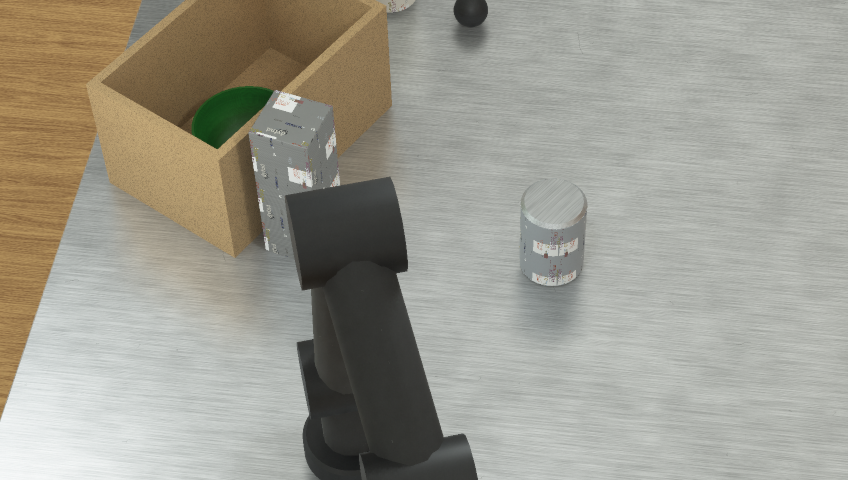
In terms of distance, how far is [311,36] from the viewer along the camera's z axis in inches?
88.90

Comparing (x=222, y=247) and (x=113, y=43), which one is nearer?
(x=222, y=247)

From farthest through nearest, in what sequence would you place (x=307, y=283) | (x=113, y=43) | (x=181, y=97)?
(x=113, y=43) → (x=181, y=97) → (x=307, y=283)

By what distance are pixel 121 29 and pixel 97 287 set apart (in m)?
1.270

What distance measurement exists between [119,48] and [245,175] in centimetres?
127.4

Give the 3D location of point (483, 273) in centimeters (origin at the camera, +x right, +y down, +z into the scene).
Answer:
(6.9, 3.9, 209.6)

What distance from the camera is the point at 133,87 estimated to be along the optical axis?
6.980 feet

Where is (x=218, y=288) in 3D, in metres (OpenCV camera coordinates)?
(-0.236, 0.056, 2.093)

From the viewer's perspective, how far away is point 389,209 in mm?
1456

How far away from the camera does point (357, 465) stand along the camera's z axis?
6.219 ft

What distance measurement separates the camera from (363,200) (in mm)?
1460

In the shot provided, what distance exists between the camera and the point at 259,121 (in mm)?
1977

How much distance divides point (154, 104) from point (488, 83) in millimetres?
420

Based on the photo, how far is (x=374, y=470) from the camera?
1.451m

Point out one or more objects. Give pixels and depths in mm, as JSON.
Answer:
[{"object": "can", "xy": [552, 232], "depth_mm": 2003}, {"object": "box", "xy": [291, 159], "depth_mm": 1975}]

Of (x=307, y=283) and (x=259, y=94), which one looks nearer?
(x=307, y=283)

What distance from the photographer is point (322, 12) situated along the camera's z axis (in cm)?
220.8

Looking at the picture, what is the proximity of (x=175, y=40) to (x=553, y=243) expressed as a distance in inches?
20.36
